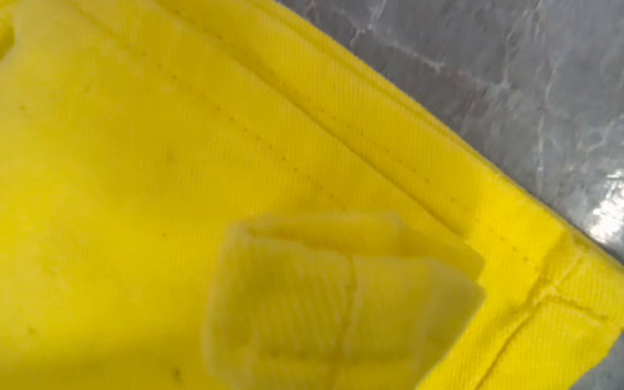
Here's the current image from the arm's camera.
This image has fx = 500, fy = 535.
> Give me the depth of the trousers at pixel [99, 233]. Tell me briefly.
Estimated at 147mm.
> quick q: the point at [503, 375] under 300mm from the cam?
Yes
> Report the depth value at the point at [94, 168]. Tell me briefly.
It's 143mm away.
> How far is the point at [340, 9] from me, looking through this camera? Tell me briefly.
The point at [340, 9] sits about 132mm away.
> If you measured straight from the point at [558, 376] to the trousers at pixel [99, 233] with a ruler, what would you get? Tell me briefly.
131mm or so.
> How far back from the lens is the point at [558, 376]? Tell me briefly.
134mm or so.
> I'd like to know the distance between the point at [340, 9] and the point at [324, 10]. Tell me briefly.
Best guess: 4mm.
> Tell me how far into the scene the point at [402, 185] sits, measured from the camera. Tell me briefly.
It's about 134mm away.
